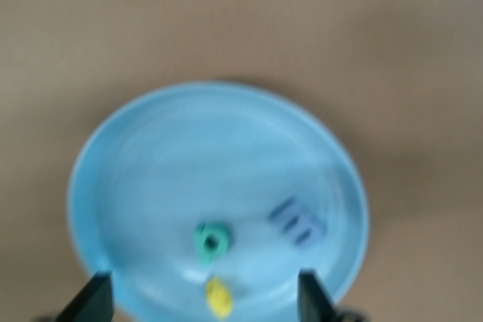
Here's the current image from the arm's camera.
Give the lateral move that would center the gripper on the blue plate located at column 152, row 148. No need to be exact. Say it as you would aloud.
Four centimetres to the left.
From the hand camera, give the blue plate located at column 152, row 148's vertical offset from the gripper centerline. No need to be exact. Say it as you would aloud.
Seven centimetres up.
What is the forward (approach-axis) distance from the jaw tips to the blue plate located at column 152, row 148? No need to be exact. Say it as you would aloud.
Five centimetres.
